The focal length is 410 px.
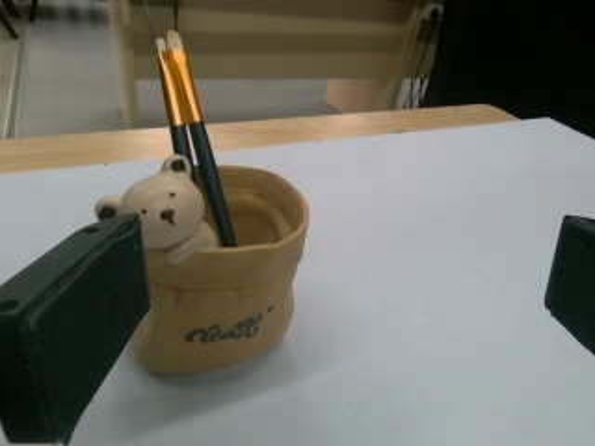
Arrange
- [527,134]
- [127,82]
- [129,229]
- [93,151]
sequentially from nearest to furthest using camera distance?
[129,229], [93,151], [527,134], [127,82]

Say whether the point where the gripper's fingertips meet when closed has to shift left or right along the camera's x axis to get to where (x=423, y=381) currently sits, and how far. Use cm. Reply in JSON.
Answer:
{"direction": "right", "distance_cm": 5.4}

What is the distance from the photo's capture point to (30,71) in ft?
7.445

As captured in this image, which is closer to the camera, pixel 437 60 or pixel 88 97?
pixel 437 60

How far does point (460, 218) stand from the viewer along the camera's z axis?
338mm

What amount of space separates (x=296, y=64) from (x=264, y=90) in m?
0.796

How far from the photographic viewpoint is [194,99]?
189 millimetres

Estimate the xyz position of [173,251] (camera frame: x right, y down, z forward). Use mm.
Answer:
(-44, 10, 145)

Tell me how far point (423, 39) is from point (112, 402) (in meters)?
1.883

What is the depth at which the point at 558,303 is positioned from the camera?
8.8 centimetres

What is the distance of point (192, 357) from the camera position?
181 mm

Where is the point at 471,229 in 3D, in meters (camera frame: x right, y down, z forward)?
(0.142, 0.005, 0.327)

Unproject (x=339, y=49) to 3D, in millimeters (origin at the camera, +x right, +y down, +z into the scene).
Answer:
(175, -723, 1672)

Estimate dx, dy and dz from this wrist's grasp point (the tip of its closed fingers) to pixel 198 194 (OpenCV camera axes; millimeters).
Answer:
(-47, -12, 32)

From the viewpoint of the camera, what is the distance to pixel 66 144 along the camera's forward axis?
0.385 m

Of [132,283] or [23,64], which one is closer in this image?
[132,283]

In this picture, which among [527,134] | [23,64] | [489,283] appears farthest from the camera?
[23,64]

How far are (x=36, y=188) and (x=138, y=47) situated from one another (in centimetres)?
127.4

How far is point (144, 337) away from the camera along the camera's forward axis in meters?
0.177

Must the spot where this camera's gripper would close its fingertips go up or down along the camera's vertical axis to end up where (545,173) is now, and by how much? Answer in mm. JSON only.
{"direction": "up", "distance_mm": 55}

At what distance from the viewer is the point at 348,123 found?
517 millimetres

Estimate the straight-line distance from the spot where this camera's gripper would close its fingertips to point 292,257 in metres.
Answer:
0.064

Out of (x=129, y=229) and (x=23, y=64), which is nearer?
(x=129, y=229)

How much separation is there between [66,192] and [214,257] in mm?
198

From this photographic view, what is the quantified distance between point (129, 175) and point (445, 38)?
142.5 cm

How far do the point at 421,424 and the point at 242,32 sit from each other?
153.0 centimetres

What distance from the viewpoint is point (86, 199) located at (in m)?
0.289
